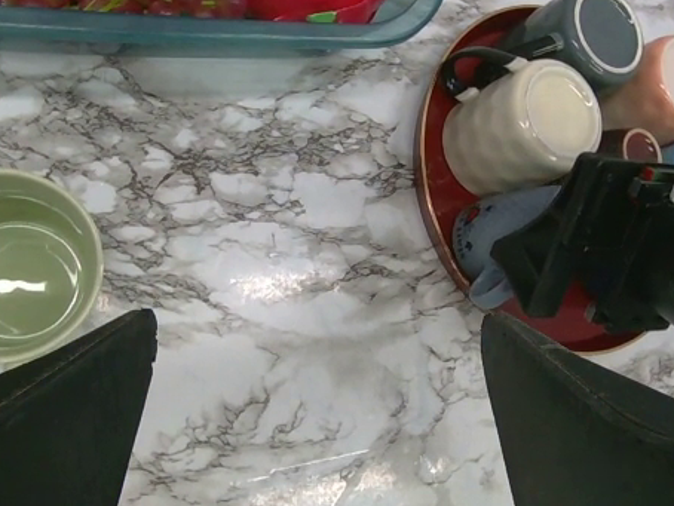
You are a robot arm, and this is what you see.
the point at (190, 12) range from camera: 13.2 in
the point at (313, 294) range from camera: 16.1 in
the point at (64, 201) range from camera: 11.0 in
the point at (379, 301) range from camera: 16.9 in
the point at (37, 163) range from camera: 13.8 in
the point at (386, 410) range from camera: 16.5 in
